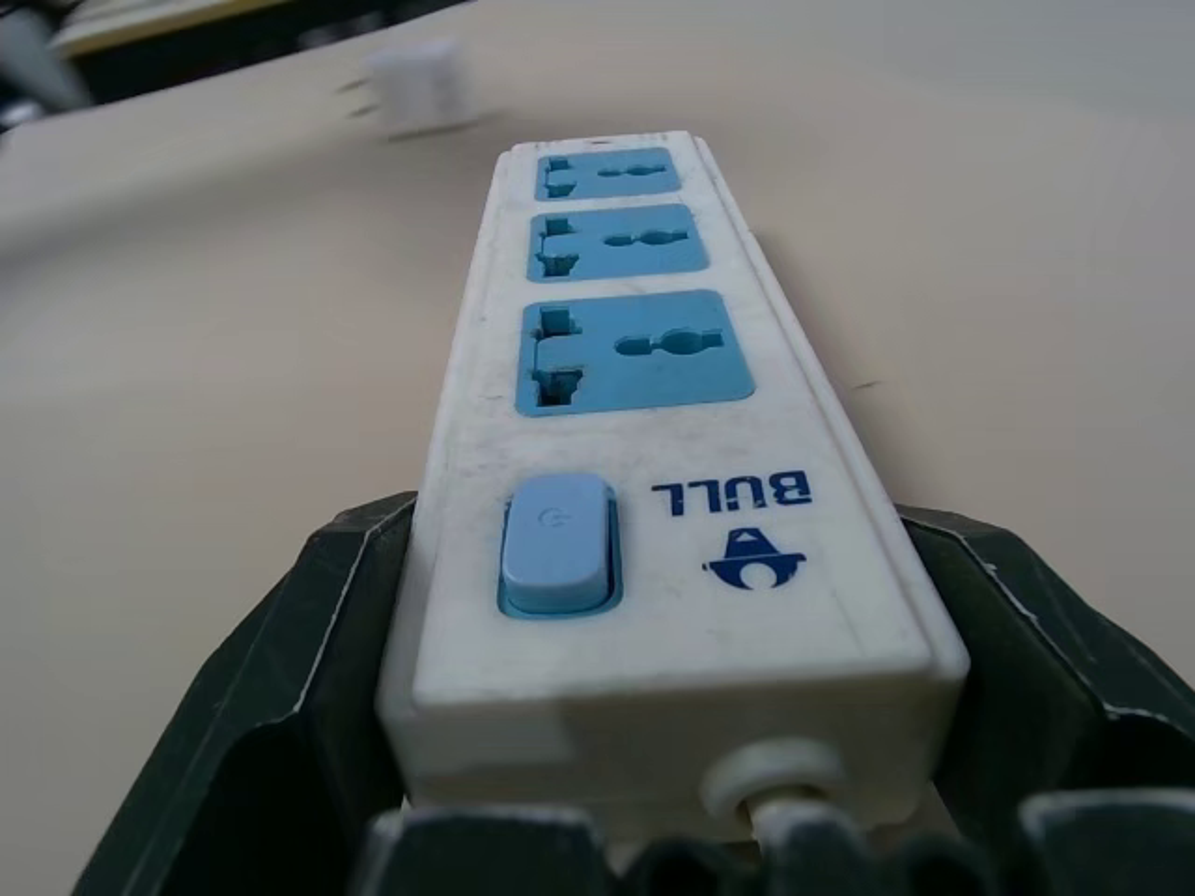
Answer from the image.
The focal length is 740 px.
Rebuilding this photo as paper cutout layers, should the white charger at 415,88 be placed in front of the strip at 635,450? No.
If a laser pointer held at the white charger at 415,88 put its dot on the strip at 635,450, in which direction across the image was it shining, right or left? Right.
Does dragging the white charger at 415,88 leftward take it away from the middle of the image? Yes.
